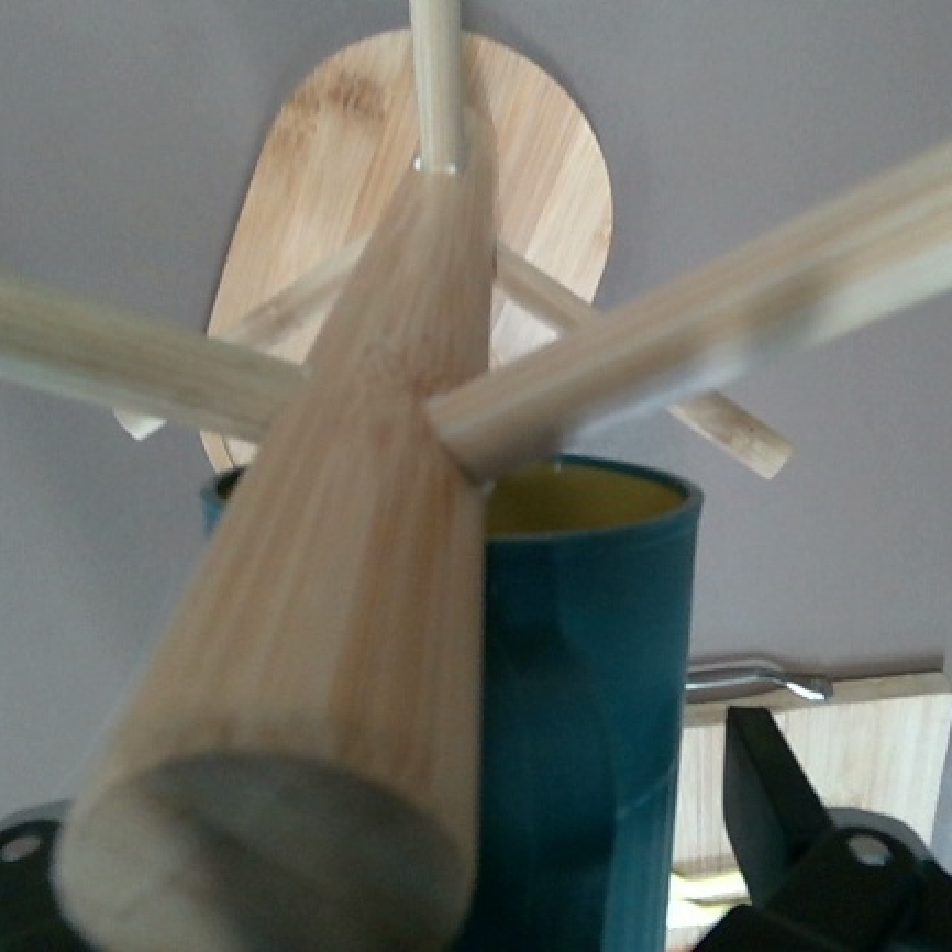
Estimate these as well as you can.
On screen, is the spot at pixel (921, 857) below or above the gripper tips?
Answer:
Below.
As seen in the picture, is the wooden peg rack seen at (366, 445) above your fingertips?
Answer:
Yes.
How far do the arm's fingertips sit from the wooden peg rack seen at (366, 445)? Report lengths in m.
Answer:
About 0.109 metres.
